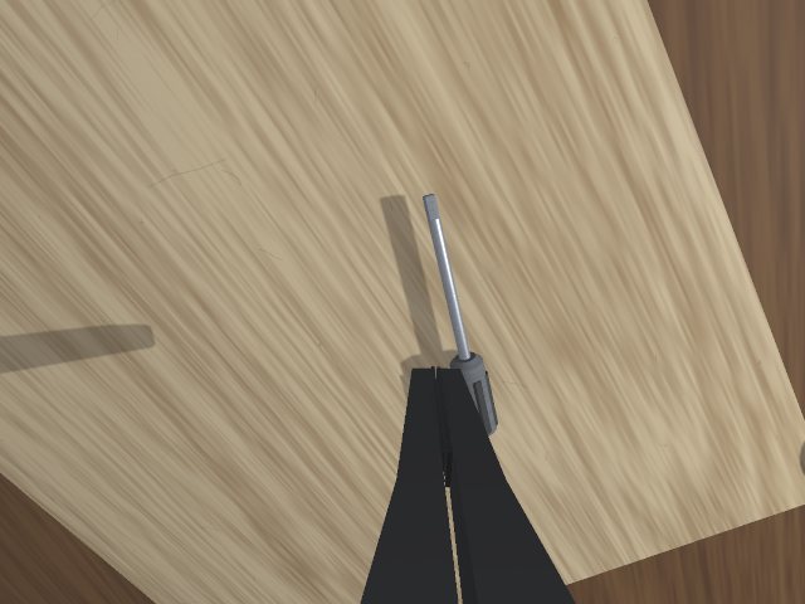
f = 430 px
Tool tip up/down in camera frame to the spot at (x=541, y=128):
Up
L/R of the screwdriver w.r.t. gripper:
Right
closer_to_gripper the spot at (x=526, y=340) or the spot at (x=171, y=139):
The spot at (x=526, y=340)
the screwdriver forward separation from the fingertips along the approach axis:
6.2 centimeters
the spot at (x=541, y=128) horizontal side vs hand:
Right
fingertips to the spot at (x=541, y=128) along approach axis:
7.2 centimeters
